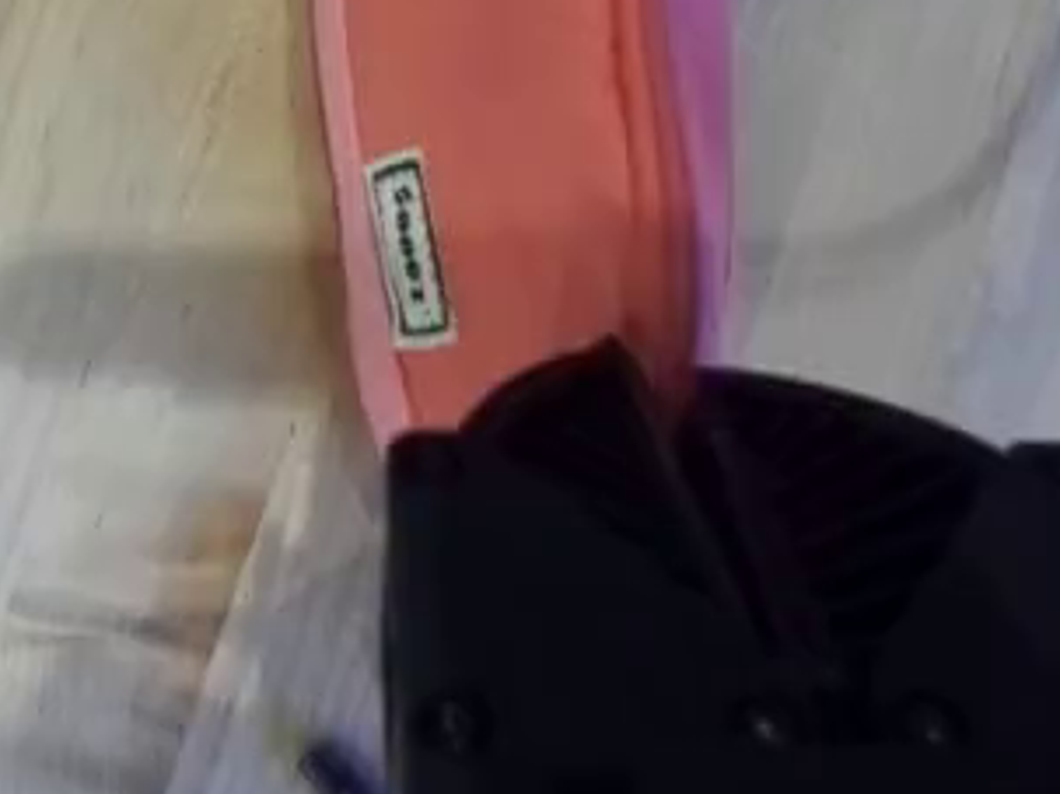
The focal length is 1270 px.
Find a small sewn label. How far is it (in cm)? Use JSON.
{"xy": [425, 327], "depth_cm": 23.6}
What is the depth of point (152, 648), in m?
0.275
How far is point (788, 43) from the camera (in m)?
0.297
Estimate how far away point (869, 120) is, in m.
0.297
